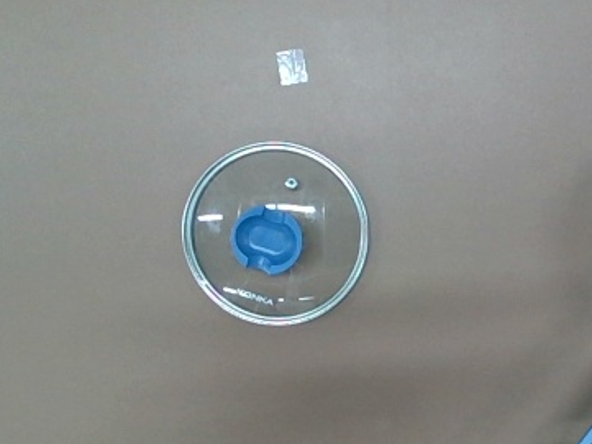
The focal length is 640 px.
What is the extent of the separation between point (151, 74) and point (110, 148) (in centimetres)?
7.8

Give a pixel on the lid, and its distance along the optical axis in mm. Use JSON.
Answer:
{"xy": [276, 233], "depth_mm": 550}

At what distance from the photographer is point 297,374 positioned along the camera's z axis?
2.011 feet

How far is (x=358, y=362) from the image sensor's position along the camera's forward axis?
60.5cm

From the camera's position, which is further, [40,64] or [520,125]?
[40,64]

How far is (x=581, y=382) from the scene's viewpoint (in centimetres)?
58.0

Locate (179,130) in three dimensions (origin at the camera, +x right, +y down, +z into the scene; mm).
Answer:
(-104, -84, 604)

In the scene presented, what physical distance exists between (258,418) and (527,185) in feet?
1.115

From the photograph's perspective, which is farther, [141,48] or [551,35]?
[141,48]

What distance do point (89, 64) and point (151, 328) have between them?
250 millimetres

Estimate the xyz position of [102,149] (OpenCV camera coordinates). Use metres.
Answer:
(-0.175, -0.066, 0.615)

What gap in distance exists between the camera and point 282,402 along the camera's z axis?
61.7 cm

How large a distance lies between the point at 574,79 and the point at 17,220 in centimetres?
53.3

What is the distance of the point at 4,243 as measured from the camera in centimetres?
63.4

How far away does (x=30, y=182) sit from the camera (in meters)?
0.626

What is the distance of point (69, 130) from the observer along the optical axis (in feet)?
2.022

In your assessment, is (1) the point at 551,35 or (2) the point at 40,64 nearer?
(1) the point at 551,35

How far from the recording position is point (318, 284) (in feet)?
1.974
